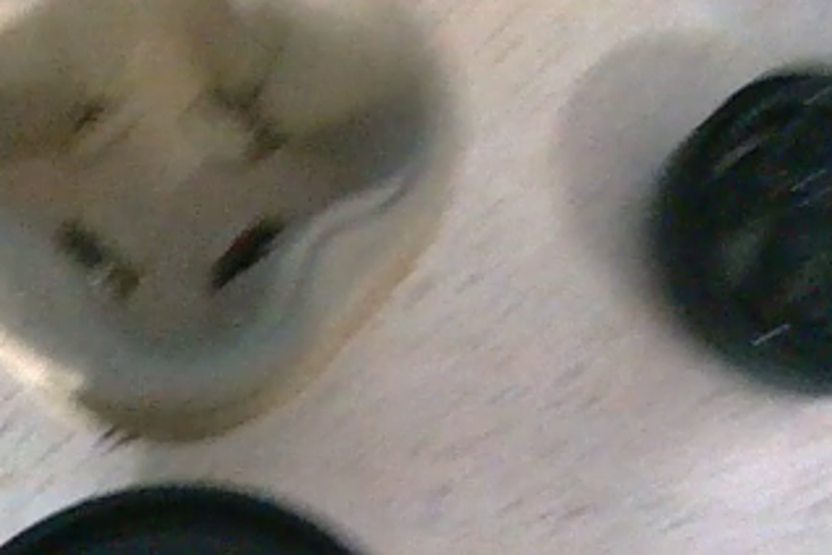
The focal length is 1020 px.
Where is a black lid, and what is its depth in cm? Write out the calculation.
Position in the image: (817, 234)
Edge pixels: (817, 71), (817, 383)
Size in pixels = 383 - 71 = 312 px
Physical size ≈ 8.7 cm
Depth = focal length * physical size / size in pixels = 1020 * 8.7 / 312 = 28.4 cm
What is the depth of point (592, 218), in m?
0.307
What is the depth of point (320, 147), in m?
0.234
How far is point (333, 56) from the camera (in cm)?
21.4
